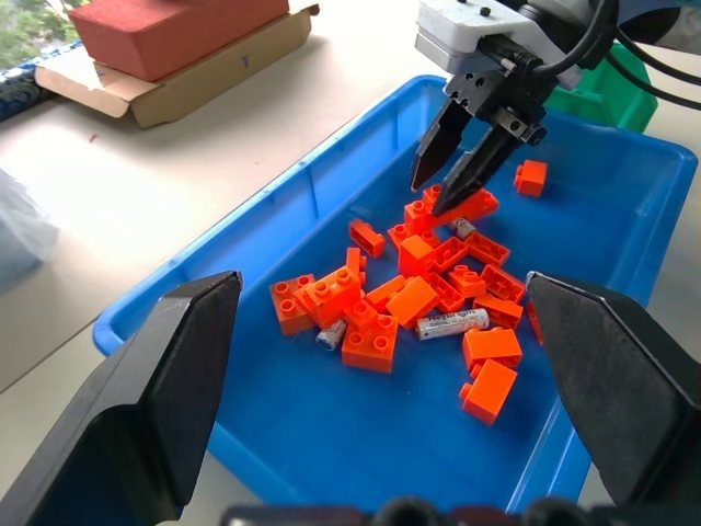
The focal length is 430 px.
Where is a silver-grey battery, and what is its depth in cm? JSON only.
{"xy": [330, 339], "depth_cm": 25.5}
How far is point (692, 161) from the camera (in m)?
0.28
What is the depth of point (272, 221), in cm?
28.7
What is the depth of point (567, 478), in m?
0.16
